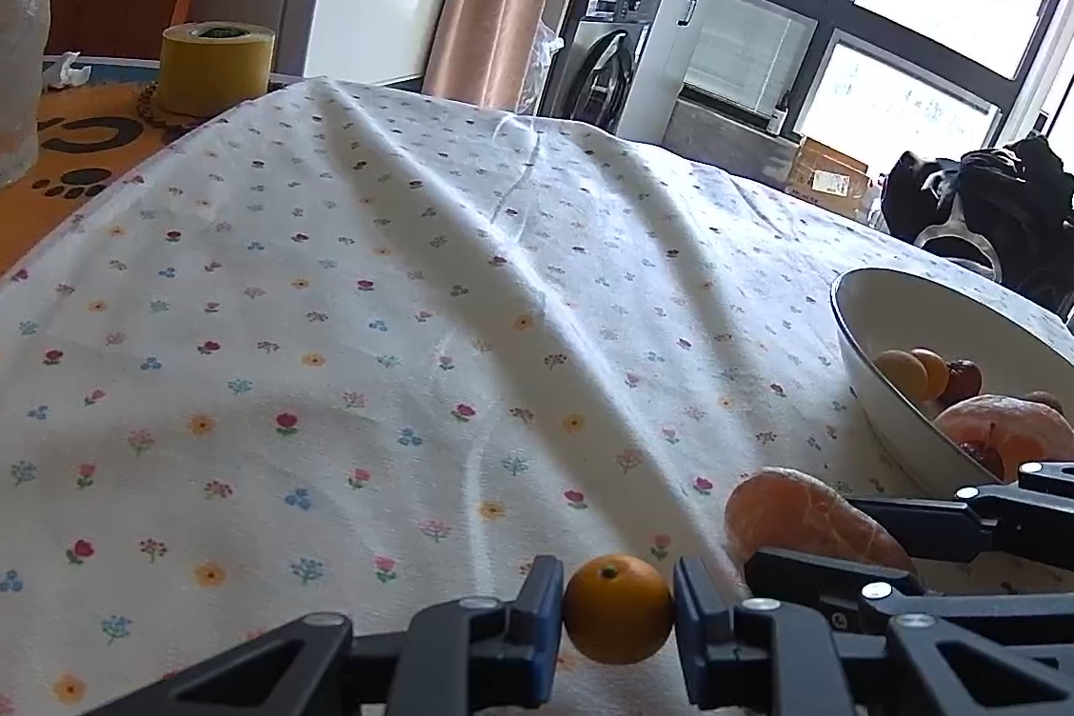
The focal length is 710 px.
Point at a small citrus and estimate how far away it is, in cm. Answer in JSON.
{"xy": [618, 608], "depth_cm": 13.3}
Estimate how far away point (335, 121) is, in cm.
38.4
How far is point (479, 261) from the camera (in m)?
0.289
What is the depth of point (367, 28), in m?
0.913
